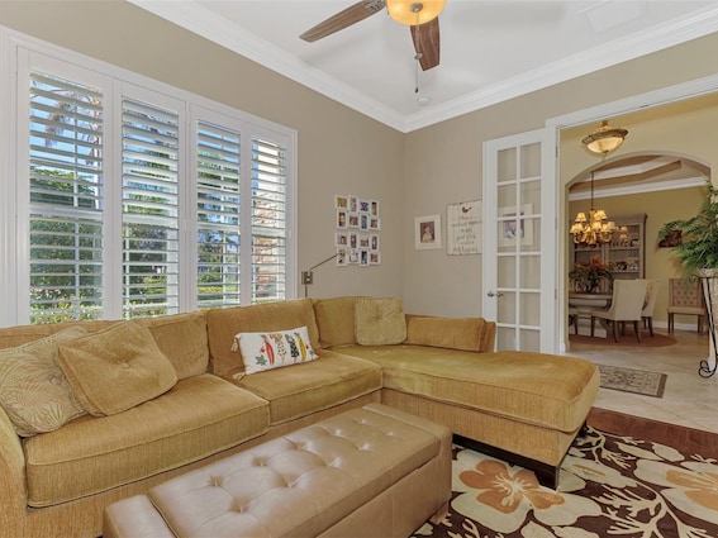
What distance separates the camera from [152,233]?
2400 mm

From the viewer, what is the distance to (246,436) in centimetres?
180

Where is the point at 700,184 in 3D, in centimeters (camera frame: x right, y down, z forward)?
(619, -154, 703)

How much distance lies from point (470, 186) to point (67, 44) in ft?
11.4

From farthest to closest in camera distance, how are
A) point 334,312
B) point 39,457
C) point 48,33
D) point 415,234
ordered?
point 415,234, point 334,312, point 48,33, point 39,457

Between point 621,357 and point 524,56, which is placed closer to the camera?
point 524,56

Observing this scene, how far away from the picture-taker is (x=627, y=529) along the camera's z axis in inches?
65.0

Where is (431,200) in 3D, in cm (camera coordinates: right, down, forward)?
(82, -79, 432)

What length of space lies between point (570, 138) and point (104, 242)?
555cm

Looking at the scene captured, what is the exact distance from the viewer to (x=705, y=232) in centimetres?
387

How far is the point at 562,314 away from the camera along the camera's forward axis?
5.01 meters

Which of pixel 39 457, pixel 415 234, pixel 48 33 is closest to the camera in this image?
pixel 39 457

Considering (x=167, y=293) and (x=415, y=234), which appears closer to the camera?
(x=167, y=293)

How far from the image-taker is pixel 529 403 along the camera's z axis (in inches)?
79.5

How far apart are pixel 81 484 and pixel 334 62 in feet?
11.0

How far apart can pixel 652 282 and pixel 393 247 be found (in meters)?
4.64

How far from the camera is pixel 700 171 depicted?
6472mm

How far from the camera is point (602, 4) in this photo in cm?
265

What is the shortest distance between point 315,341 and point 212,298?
87cm

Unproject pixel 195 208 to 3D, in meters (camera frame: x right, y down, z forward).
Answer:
(-1.17, -0.44, 2.60)

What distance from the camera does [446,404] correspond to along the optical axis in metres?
2.37

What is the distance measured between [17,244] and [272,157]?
184cm

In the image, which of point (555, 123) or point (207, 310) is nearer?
point (207, 310)
